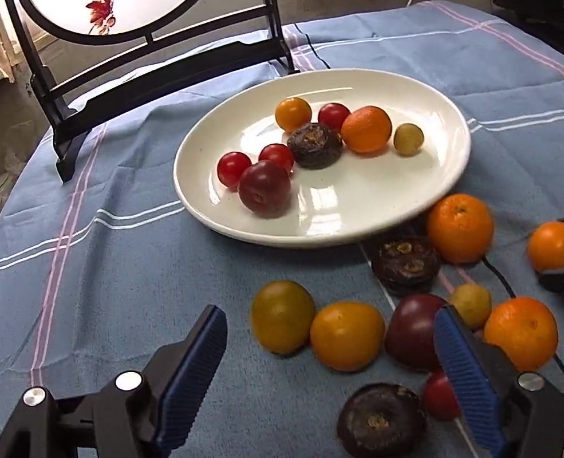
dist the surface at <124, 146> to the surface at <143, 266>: 225 mm
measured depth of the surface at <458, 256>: 197 mm
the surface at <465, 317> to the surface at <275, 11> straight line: 432 mm
